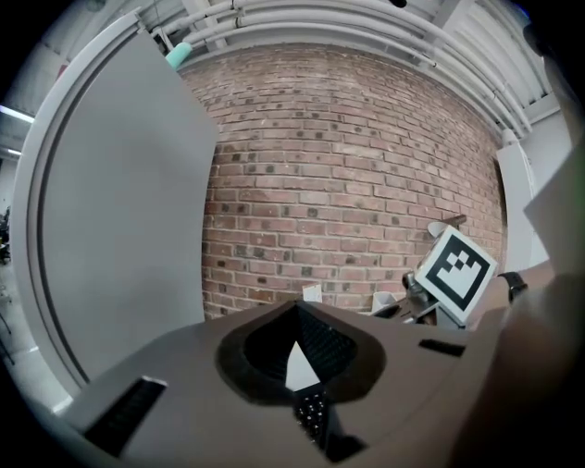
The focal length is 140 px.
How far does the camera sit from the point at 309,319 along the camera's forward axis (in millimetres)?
83

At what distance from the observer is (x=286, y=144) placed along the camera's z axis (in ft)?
1.760

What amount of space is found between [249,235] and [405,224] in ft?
2.209

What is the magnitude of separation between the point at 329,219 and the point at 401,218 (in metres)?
0.326

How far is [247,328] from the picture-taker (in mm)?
60

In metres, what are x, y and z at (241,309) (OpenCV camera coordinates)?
(-0.227, 0.334, 0.552)

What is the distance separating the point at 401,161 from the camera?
51.1cm

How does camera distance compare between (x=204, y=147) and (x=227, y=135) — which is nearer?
(x=204, y=147)

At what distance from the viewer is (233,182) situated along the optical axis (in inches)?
21.60

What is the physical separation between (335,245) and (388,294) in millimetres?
329

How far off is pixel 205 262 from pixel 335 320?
645 millimetres

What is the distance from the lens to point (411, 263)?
0.512 m

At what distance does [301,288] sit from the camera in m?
0.539

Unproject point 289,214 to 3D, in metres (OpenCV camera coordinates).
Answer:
(-0.013, -0.078, 0.539)

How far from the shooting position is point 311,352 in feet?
0.261

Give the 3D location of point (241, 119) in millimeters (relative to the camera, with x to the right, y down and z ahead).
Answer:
(-250, -557, 544)

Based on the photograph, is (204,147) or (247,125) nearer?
(204,147)

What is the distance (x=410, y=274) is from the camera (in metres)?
0.140

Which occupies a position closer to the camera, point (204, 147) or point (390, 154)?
point (204, 147)

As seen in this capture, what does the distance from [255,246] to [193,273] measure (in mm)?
259

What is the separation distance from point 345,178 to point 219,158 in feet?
1.841
